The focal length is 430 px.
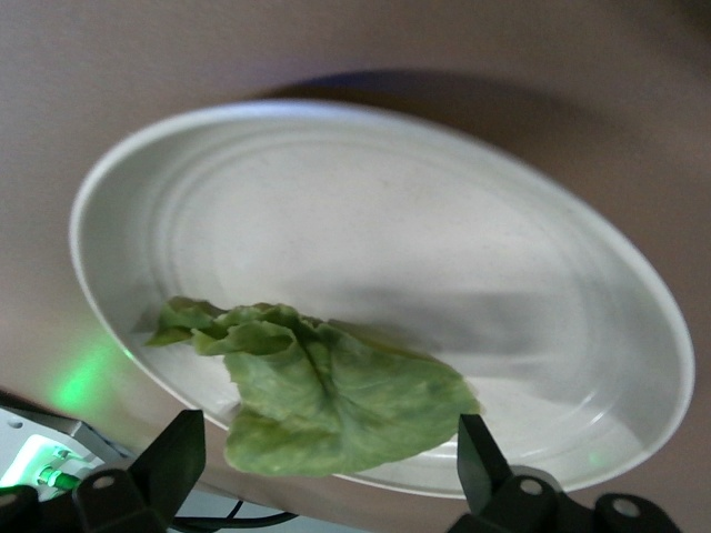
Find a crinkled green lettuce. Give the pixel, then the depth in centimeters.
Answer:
(322, 389), 17.7 centimeters

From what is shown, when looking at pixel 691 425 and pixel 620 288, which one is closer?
pixel 620 288

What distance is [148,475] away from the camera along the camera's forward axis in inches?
4.53

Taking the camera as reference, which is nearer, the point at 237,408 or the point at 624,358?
the point at 624,358

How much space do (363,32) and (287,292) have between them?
9.2cm

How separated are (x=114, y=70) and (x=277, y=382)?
0.387ft

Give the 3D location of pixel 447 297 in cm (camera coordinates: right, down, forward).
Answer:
(2.8, 0.8, 13.5)

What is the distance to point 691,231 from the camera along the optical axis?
0.340 ft

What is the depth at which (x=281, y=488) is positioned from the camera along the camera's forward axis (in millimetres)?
415

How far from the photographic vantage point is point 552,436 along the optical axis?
0.164 meters

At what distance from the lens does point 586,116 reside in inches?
3.58

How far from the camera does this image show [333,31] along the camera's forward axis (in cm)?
9.1

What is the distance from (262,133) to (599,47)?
0.075 meters

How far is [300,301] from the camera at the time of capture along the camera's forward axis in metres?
0.158

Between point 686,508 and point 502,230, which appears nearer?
point 502,230

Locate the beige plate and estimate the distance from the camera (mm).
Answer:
(500,255), 118 mm

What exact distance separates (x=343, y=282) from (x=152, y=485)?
0.079m

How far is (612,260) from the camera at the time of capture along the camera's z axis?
0.101m

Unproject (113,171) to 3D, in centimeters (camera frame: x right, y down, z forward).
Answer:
(-6.3, -2.6, 11.0)
